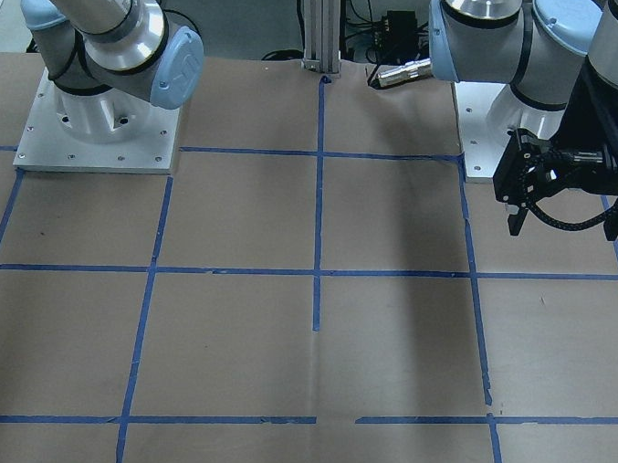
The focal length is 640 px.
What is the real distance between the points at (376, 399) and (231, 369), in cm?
20.6
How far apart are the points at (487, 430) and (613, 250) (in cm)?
38.5
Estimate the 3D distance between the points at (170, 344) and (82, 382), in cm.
12.4
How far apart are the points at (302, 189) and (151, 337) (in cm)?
34.2
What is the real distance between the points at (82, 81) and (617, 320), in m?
0.889
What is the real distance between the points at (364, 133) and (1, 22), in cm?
188.3
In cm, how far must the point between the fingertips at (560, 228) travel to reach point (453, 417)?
34.4
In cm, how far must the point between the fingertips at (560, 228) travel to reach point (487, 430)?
34.8
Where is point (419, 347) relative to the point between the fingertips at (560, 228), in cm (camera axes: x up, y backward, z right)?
-12.3, -30.9, -10.7
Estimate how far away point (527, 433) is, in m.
0.858
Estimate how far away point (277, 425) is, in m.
0.843
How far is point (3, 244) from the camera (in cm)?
97.0
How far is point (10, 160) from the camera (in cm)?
104.9
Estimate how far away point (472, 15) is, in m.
0.899
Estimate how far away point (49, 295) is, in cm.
93.1
